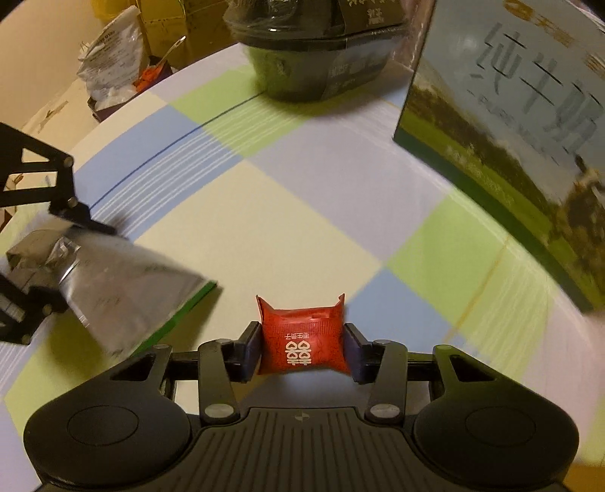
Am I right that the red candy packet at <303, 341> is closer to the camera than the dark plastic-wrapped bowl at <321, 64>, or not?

Yes

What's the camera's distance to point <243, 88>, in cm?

Seen from the camera, point <243, 88> lies at a depth of 26.0 centimetres.

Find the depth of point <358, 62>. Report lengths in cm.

From the lens, point <358, 62> is about 22.4 centimetres away.

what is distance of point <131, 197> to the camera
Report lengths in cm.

Along the camera's viewing axis, point <131, 197> is 20.3 centimetres out.

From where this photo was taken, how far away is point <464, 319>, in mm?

From the viewpoint of this photo, point <464, 319> is 168 millimetres away.

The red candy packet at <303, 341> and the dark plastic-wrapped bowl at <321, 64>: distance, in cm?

The distance of the red candy packet at <303, 341> from the dark plastic-wrapped bowl at <321, 64> is about 22.5 centimetres.

